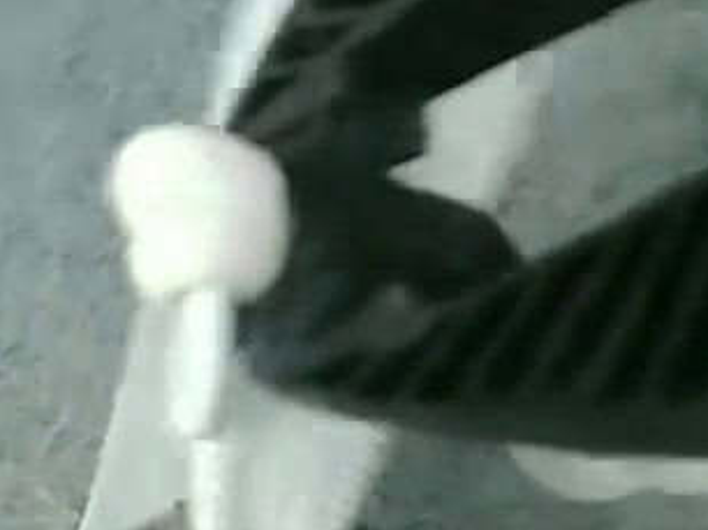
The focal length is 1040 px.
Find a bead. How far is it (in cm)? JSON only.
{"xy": [197, 209], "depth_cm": 8.3}
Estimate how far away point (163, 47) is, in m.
0.368
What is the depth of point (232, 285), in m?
0.086
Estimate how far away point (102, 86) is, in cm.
37.4
